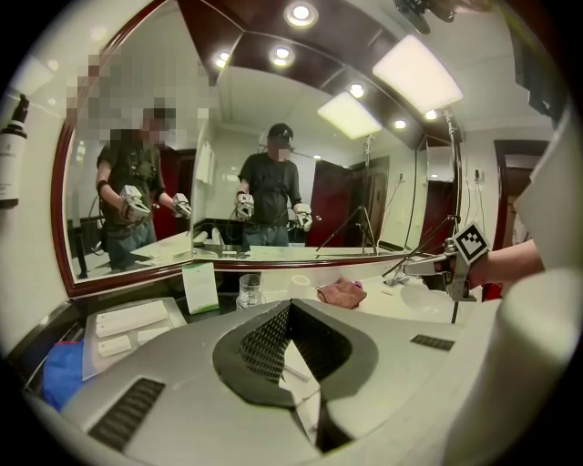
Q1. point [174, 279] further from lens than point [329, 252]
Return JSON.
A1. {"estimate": false}

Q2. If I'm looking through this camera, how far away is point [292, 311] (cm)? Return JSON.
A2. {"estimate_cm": 9.5}

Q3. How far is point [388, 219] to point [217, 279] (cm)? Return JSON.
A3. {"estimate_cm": 178.4}

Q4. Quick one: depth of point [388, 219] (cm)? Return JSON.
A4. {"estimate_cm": 142.6}

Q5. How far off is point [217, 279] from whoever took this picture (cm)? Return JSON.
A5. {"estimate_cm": 43.1}

